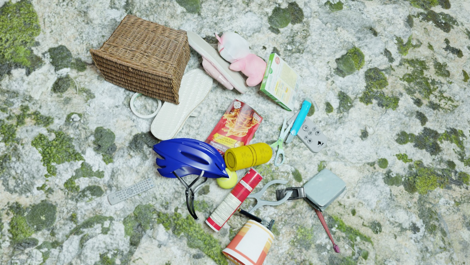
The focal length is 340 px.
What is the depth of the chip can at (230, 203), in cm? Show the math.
Edges: (257, 172), (210, 227)
Physical size parallel to the image plane ≈ 22.2 cm
Size in the image = √((257 − 210)² + (227 − 172)²) = 72 px
Depth = focal length × physical size / size in the image = 340 × 22.2 / 72 = 104.8 cm
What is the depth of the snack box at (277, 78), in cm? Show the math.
Edges: (270, 53), (292, 110)
Physical size parallel to the image plane ≈ 20.2 cm
Size in the image = √((292 − 270)² + (110 − 53)²) = 61 px
Depth = focal length × physical size / size in the image = 340 × 20.2 / 61 = 112.6 cm
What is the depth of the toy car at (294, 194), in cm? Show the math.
Edges: (276, 195), (304, 192)
Physical size parallel to the image plane ≈ 9.3 cm
Size in the image = √((304 − 276)² + (195 − 192)²) = 28 px
Depth = focal length × physical size / size in the image = 340 × 9.3 / 28 = 112.9 cm
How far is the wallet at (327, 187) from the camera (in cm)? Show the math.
Edges: (308, 202), (336, 175)
Physical size parallel to the image plane ≈ 12.9 cm
Size in the image = √((336 − 308)² + (202 − 175)²) = 39 px
Depth = focal length × physical size / size in the image = 340 × 12.9 / 39 = 112.5 cm
